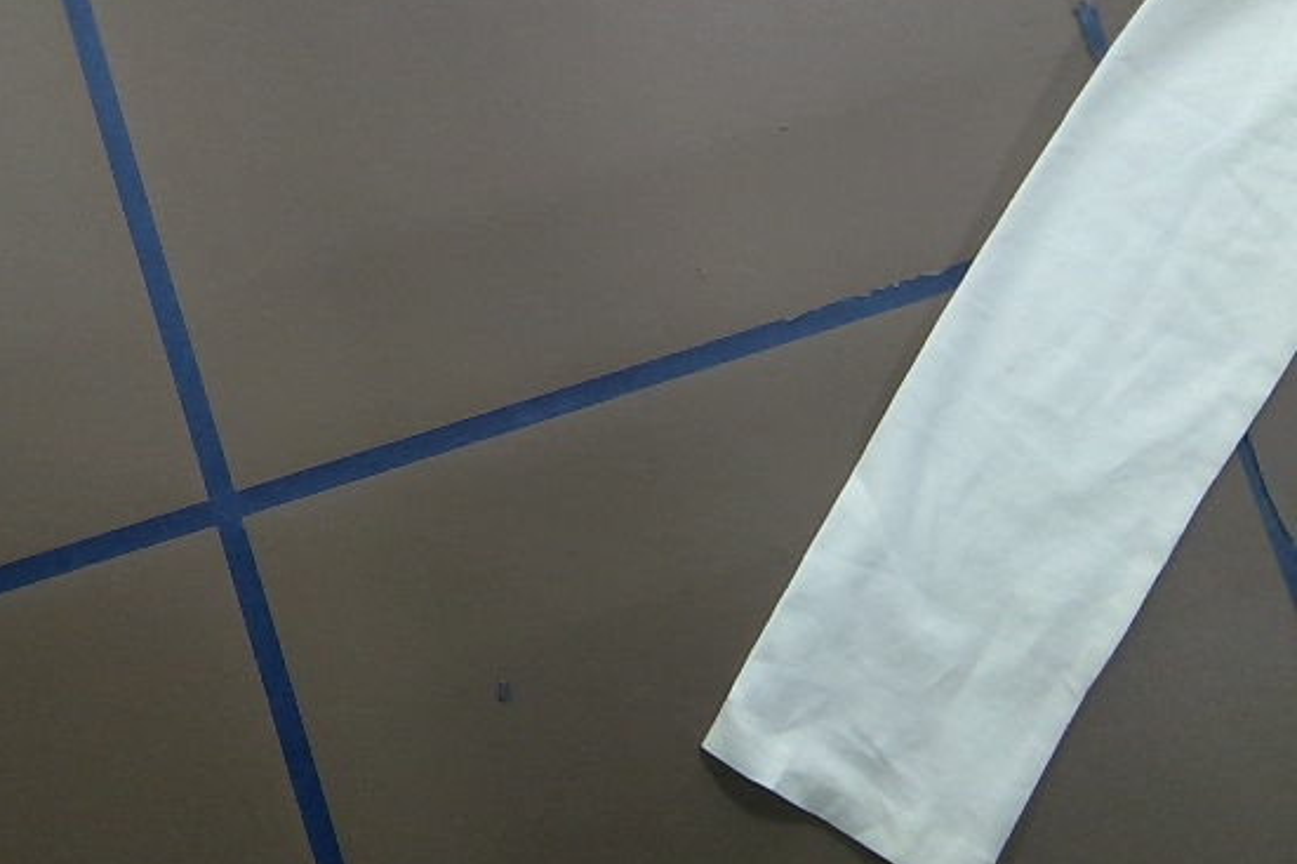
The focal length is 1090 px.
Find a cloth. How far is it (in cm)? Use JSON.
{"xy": [1116, 335], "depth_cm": 44.8}
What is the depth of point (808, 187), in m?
0.447
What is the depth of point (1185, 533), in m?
0.442
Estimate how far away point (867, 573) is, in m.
0.429
